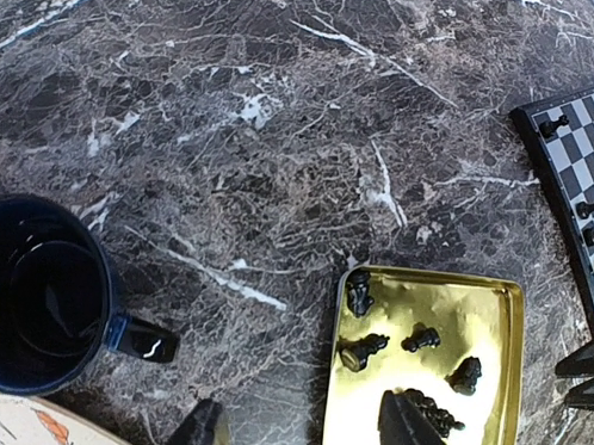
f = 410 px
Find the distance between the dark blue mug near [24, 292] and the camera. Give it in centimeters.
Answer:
21.3 centimeters.
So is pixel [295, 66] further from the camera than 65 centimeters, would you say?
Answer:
No.
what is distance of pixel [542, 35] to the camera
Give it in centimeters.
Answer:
43.5 centimeters.
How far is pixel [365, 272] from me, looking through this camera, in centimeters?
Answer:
27.1 centimeters.
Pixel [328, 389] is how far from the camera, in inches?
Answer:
10.0 inches.
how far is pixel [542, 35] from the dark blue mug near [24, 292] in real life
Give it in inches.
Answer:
24.2 inches.
